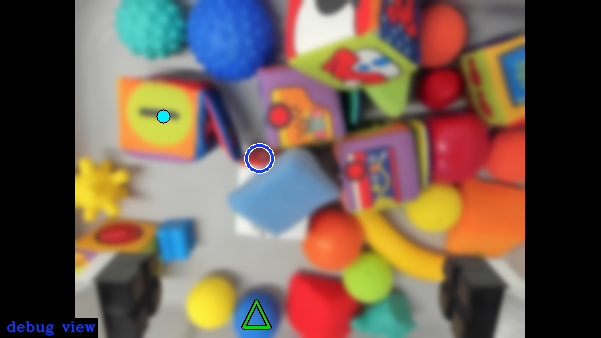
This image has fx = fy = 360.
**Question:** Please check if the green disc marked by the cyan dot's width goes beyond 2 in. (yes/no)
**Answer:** yes

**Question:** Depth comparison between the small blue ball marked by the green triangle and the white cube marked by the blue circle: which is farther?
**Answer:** the small blue ball

